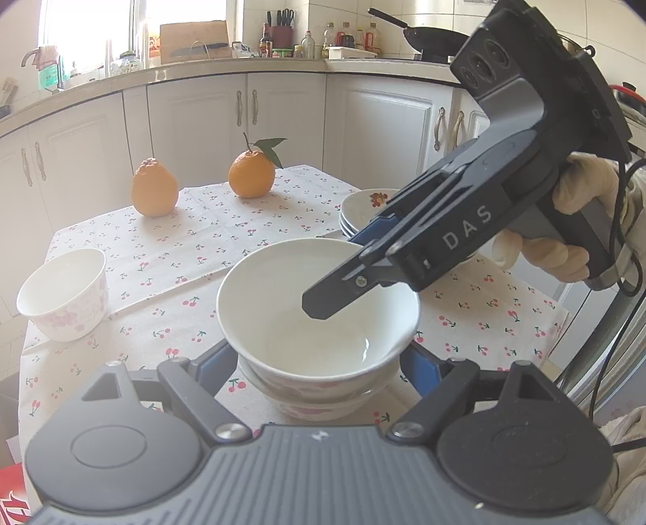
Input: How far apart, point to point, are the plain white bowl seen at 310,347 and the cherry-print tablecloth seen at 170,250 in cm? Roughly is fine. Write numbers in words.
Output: Twenty-six centimetres.
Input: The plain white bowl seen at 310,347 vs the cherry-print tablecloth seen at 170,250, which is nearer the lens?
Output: The plain white bowl.
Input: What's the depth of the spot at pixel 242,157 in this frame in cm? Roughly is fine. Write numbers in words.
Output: Forty-six centimetres.
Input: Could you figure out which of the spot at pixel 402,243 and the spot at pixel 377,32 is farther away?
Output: The spot at pixel 377,32.
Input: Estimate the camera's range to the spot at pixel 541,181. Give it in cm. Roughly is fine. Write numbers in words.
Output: Nine centimetres.
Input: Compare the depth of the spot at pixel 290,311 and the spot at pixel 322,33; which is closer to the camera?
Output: The spot at pixel 290,311.
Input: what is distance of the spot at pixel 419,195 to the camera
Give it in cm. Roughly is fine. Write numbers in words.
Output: Nineteen centimetres.
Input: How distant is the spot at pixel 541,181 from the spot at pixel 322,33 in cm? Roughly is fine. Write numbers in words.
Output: One hundred sixty-one centimetres.
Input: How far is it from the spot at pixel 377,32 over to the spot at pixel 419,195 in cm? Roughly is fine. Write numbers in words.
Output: One hundred seventy-one centimetres.
